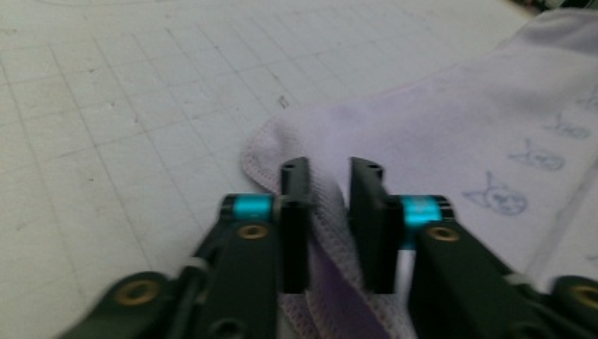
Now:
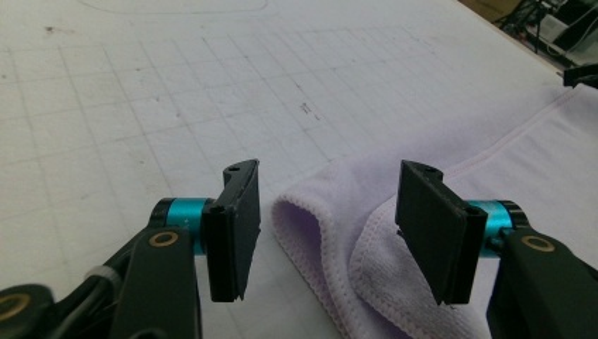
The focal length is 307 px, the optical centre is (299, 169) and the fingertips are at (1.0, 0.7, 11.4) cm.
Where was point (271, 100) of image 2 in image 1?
[244, 96]
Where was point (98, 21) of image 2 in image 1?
[45, 18]
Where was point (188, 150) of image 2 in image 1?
[146, 161]
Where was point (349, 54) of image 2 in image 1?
[333, 36]
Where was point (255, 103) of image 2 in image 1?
[226, 101]
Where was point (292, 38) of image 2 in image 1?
[270, 23]
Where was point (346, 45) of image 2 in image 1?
[330, 27]
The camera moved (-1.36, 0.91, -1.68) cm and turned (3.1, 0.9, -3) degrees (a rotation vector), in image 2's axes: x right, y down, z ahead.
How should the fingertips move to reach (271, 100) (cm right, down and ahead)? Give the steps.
Match in image 1: (244, 96)
Lens distortion: small
Without the rotation = (244, 96) rotated by (-3.1, -0.9, 3) degrees = (243, 110)
Shift in x = 243 − 271 = -28 px
Pixels from centre = 243 − 299 = -56 px
Depth = (focal length × move right − pixels from centre × move ahead) / shift = (307 × (-1.36) − (-56) × (-1.68)) / (-28) = (-417.52 − 94.08) / (-28) = -511.6 / (-28) = 18.3 cm
Right of the camera = (x − centre x) × depth / focal length = (271 − 299) × 18.3 / 307 = -1.7 cm
Down from the camera = (y − centre y) × depth / focal length = (100 − 169) × 18.3 / 307 = -4.1 cm
From the fingertips = (right, down, depth) − fingertips = (-1.7, -4.1, 18.3) − (1.0, 0.7, 11.4) = (-2.7, -4.8, 6.9) cm
Between the fingers? no
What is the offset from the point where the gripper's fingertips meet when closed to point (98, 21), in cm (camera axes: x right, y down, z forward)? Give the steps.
Match in image 1: (45, 18)
Lens distortion: small
Without the rotation = (45, 18) rotated by (-3.1, -0.9, 3) degrees = (51, 23)
Shift in x = 51 − 98 = -47 px
Pixels from centre = 51 − 299 = -248 px
Depth = (focal length × move right − pixels from centre × move ahead) / shift = (307 × (-1.36) − (-248) × (-1.68)) / (-47) = (-417.52 − 416.64) / (-47) = -834.16 / (-47) = 17.7 cm
Right of the camera ≈ -11.7 cm
Down from the camera ≈ -8.7 cm
From the fingertips = (right, down, depth) − fingertips = (-11.7, -8.7, 17.7) − (1.0, 0.7, 11.4) = (-12.7, -9.4, 6.3) cm
Between the fingers? no
